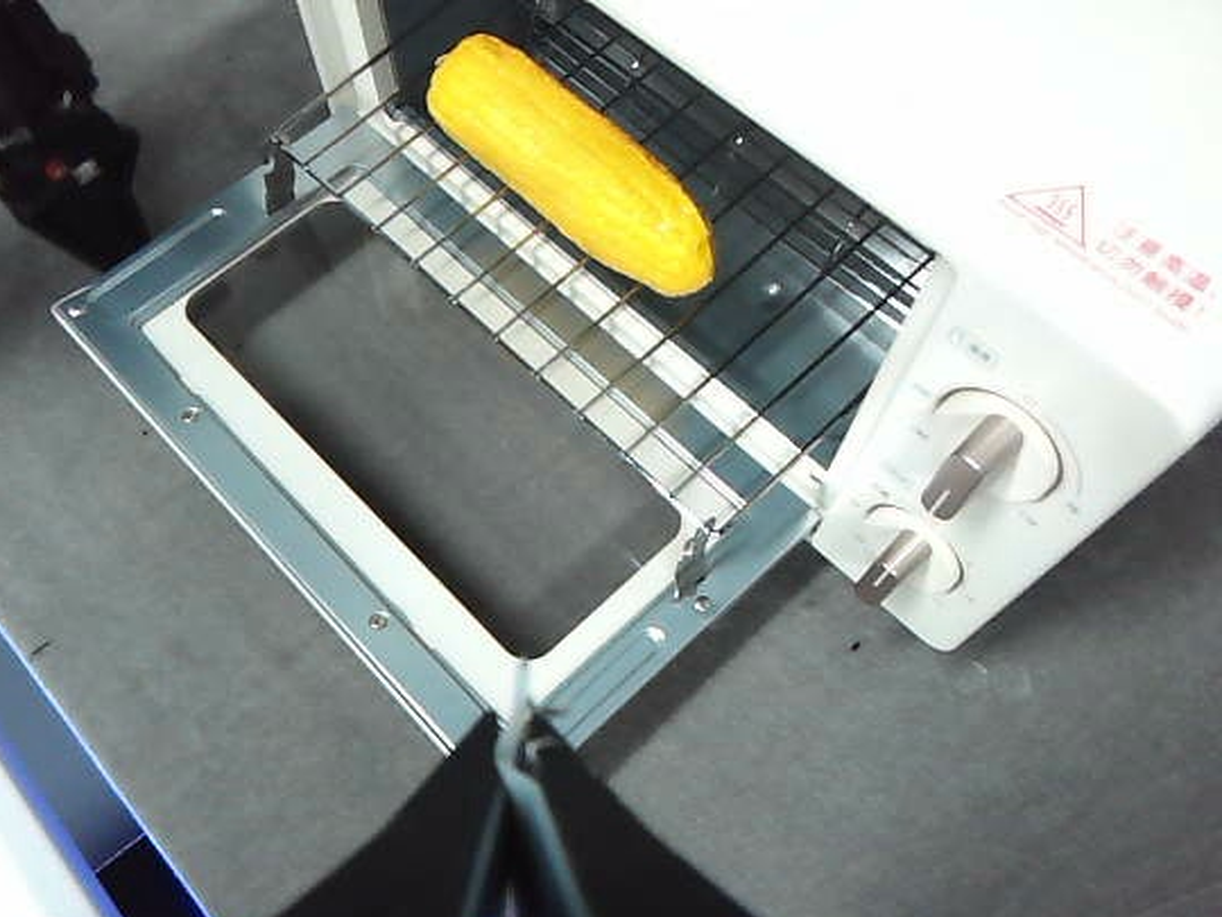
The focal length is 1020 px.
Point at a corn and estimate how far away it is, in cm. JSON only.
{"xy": [571, 161], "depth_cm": 35.8}
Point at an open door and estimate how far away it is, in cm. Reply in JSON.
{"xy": [227, 408], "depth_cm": 42.0}
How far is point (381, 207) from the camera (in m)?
0.472
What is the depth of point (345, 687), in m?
0.414
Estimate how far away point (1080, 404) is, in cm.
23.5
